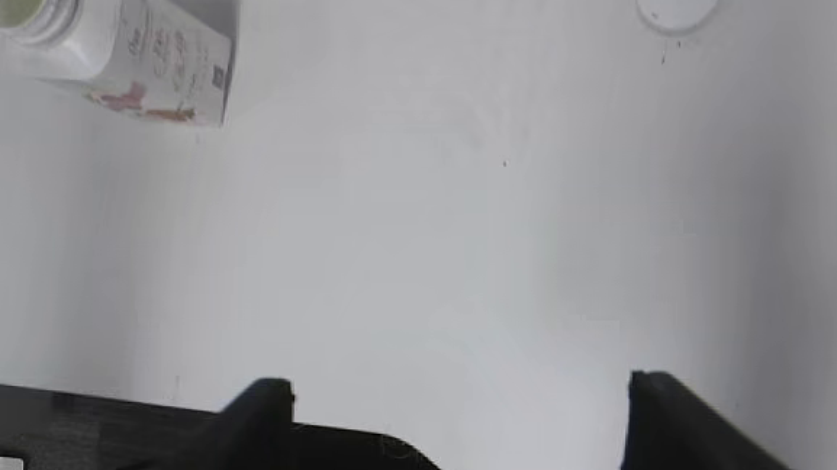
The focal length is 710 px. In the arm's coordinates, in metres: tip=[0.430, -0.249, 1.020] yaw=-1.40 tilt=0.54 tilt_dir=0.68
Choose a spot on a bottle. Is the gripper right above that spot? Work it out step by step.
Bottle: at (84, 29)
Spot straight below the gripper: (587, 348)
Gap right in the picture ≈ -0.207 m
Gap up in the picture ≈ 0.142 m
Picture right, in the arm's axes = (cos(yaw), sin(yaw)) = (cos(-1.40), sin(-1.40)) = (0.170, -0.985)
Picture up, in the arm's axes = (-sin(yaw), cos(yaw)) = (0.985, 0.170)
Move = gap right × picture right + gap up × picture up = -0.207 × (0.170, -0.985) + 0.142 × (0.985, 0.170) = (0.105, 0.228) m
Goal = tip + move = (0.430, -0.249) + (0.105, 0.228) = (0.535, -0.021) m
Distance to move = √(0.105² + 0.228²) = 0.251 m
Lined up (within 0.02 m)? 0.251 ≥ 0.02, so no
